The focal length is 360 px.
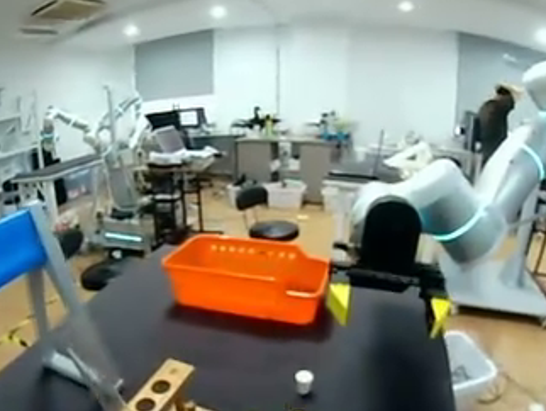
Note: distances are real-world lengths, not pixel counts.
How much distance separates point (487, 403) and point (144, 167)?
2.512 metres

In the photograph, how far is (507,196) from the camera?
1.634ft

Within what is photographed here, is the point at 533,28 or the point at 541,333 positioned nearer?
the point at 541,333

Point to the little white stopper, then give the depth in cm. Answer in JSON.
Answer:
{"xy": [302, 382], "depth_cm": 42.3}

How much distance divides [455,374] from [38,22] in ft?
16.943

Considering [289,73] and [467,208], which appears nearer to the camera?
[467,208]

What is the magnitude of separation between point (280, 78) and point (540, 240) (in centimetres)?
416.2

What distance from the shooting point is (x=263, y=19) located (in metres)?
4.901

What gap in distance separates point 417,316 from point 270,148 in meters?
3.553

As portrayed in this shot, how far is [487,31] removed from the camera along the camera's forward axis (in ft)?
12.922

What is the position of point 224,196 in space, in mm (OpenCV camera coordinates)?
(-607, -125, 4555)

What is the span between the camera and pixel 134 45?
5.900m

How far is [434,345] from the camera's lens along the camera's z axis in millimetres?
525

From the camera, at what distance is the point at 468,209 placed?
483mm

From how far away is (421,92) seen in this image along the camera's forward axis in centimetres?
476.7

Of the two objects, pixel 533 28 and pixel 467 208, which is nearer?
pixel 467 208

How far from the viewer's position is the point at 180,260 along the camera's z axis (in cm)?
69.0

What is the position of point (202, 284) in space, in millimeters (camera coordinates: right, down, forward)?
(-124, 136, 612)
